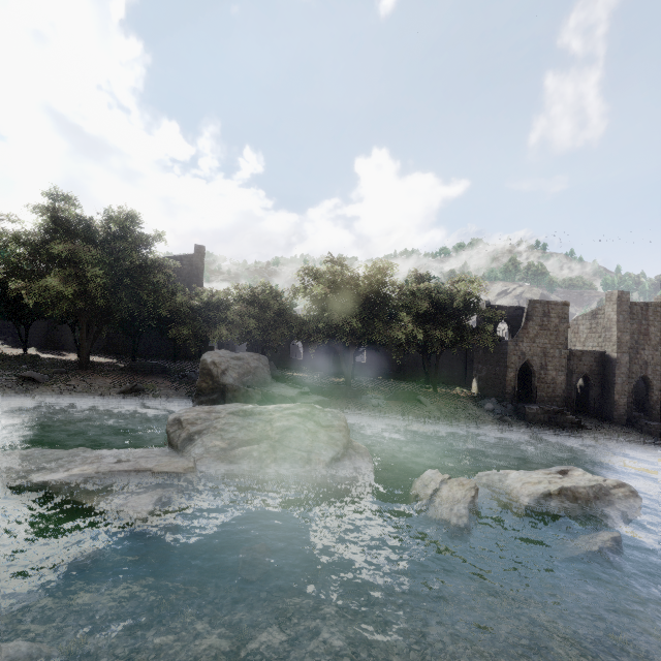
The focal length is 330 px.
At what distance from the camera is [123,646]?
637 cm

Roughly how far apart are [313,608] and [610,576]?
940cm

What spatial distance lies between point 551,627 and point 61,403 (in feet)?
74.7

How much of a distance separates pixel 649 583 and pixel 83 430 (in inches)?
897

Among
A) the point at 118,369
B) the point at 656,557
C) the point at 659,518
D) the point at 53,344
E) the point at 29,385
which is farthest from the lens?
the point at 53,344

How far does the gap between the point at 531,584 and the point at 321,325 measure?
22.9 meters

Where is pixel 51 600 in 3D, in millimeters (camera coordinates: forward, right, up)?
(7234, -6115, -5912)

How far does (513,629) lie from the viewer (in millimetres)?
7605

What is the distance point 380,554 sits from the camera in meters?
10.2

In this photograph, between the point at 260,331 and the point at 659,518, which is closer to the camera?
the point at 659,518

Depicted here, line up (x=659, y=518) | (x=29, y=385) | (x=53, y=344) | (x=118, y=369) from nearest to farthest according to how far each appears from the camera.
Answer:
(x=659, y=518), (x=29, y=385), (x=118, y=369), (x=53, y=344)

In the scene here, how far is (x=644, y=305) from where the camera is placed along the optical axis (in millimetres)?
32281

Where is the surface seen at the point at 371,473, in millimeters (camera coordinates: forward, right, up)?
(13820, 1706, -5982)

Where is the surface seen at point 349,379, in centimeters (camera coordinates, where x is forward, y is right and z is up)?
(2939, 170, -436)

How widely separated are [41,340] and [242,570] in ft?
124

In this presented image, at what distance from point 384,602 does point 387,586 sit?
65cm

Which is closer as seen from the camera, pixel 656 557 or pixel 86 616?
pixel 86 616

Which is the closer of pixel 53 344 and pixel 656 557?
pixel 656 557

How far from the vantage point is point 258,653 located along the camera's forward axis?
641 cm

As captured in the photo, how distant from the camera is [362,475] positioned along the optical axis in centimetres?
1342

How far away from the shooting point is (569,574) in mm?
10070

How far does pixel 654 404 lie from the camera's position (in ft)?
105

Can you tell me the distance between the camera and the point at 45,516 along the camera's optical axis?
10.1m
